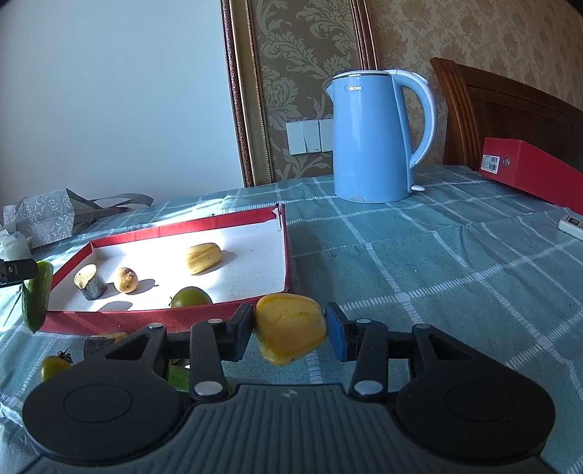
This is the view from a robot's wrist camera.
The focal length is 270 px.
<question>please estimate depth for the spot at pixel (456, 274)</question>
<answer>0.237m.</answer>
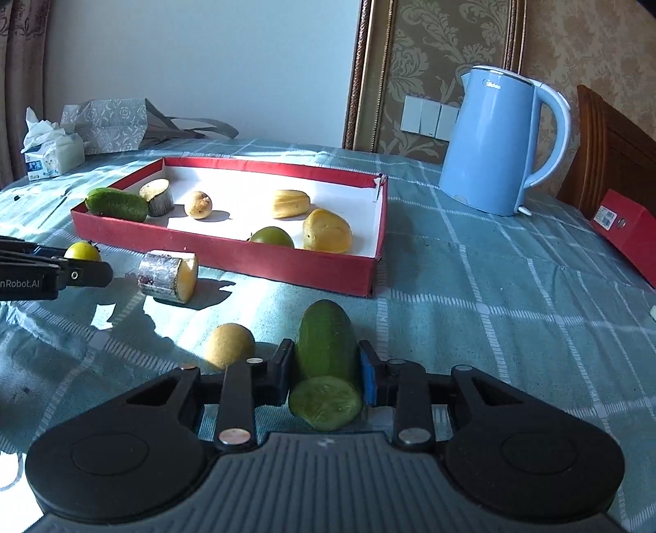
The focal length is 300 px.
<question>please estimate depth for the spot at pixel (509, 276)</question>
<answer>0.279m.</answer>
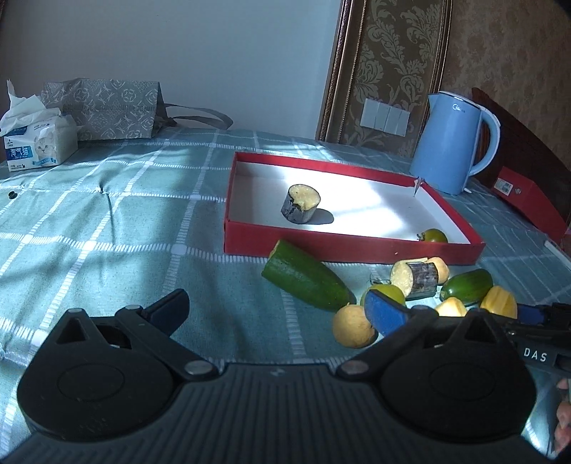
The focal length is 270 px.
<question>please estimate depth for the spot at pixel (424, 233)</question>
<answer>0.271m.</answer>
